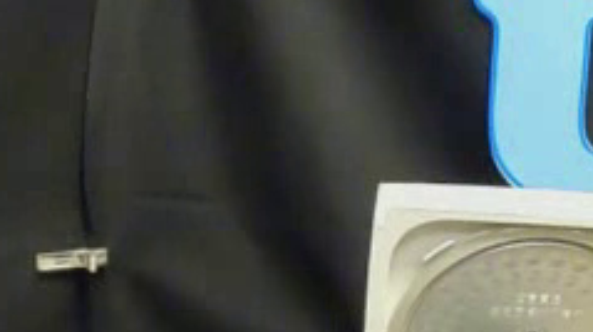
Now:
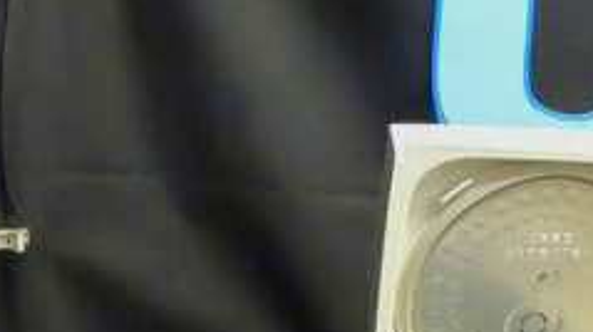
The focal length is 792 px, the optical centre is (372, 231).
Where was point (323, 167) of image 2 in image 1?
hidden
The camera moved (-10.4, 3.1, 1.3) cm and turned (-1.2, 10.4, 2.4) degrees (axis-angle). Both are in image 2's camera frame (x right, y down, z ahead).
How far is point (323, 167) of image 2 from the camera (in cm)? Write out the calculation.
In image 1: hidden, so can't triangulate
Estimated depth: about 91.2 cm
